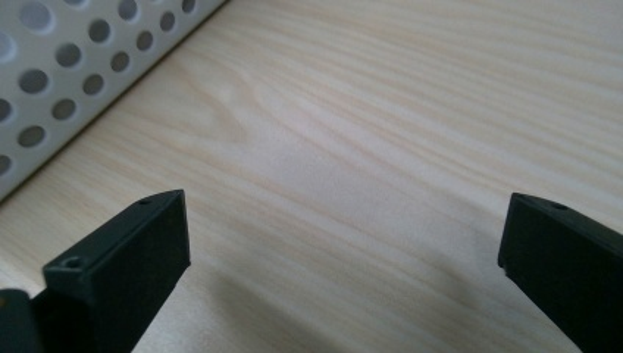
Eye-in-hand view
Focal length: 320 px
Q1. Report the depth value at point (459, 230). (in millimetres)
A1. Roughly 115 millimetres

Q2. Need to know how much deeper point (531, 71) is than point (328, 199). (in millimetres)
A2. Roughly 26 millimetres

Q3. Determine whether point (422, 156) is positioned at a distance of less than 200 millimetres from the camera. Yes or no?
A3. Yes

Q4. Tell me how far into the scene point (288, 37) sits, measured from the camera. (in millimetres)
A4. Roughly 159 millimetres

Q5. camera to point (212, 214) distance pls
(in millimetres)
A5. Roughly 119 millimetres

